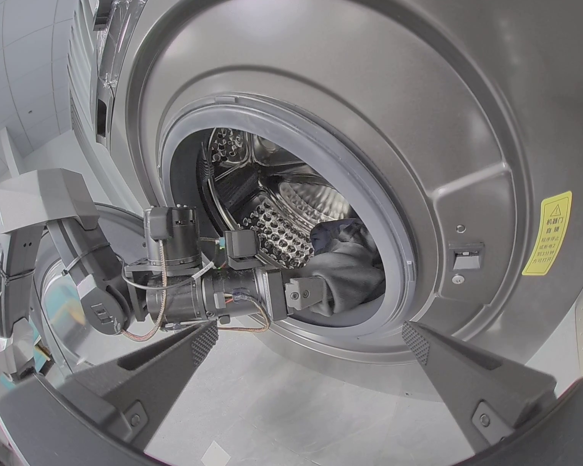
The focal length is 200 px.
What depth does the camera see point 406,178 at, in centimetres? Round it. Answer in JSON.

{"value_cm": 9}

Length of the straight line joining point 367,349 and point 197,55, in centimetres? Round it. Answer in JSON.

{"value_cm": 37}

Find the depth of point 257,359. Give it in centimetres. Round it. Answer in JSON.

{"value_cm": 62}

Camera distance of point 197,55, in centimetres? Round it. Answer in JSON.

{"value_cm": 10}

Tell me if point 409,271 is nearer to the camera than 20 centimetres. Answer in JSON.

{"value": true}

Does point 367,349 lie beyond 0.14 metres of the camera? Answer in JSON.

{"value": true}

